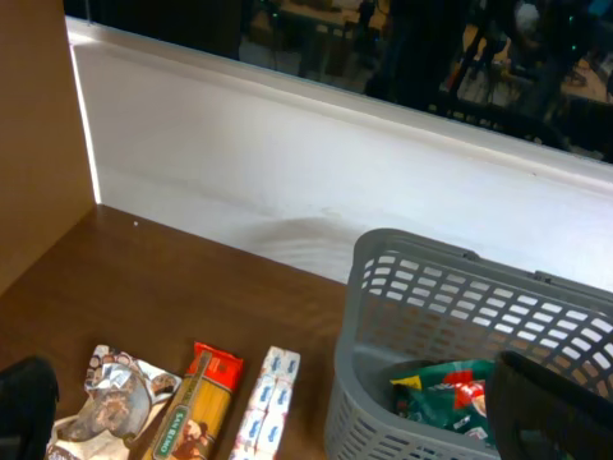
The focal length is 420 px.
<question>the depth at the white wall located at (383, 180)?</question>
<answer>73.5 cm.</answer>
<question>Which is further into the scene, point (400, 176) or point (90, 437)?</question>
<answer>Point (400, 176).</answer>
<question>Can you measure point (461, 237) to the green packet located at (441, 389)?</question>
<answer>27.1 cm.</answer>
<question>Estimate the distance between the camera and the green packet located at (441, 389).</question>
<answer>64.8 cm.</answer>
